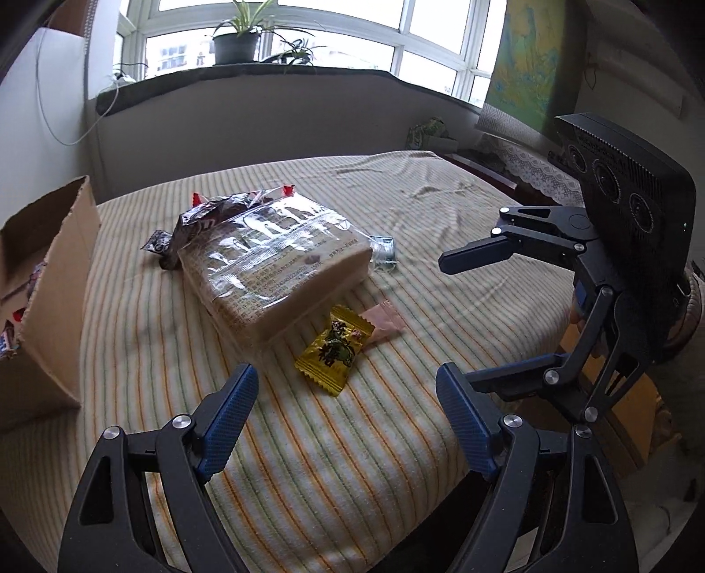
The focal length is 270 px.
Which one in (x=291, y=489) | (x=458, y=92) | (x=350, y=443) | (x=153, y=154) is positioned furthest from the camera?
(x=458, y=92)

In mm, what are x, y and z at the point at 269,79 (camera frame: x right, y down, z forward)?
(-215, -589, 549)

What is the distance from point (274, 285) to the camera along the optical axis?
0.139 m

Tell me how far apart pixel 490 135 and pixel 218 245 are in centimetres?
143.7

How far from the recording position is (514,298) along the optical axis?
0.211 m

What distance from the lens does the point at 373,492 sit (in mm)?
97

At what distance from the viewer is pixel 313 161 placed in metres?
0.384

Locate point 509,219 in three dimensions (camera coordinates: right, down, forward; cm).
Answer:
(11.9, -5.4, 16.8)

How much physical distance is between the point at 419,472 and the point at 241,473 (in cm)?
8.2

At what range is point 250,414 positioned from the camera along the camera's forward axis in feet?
0.379

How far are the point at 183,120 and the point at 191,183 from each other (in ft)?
1.444

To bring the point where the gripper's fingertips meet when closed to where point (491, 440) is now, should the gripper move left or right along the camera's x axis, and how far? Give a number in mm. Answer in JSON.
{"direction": "right", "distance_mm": 44}

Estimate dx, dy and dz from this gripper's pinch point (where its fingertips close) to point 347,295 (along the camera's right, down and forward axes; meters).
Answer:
(0.001, -0.034, 0.054)

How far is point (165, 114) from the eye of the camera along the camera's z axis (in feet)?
1.531

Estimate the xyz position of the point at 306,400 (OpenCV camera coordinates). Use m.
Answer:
(-0.020, 0.053, 0.126)

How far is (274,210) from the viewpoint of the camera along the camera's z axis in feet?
0.595

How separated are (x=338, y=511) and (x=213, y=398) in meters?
0.071

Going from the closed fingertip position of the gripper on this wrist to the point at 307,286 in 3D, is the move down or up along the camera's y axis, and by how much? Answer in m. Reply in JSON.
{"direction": "up", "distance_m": 0.039}

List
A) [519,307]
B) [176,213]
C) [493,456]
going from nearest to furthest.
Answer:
[493,456]
[519,307]
[176,213]

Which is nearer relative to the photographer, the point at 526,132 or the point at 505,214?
the point at 505,214

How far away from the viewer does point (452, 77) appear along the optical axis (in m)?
1.534

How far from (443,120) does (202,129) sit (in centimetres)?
85.7

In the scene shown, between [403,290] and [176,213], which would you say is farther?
[176,213]

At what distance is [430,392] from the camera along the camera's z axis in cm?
13.8

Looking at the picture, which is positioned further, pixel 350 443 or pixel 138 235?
pixel 138 235

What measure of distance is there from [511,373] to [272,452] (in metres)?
0.116

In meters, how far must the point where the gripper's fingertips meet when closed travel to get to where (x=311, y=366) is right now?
0.020
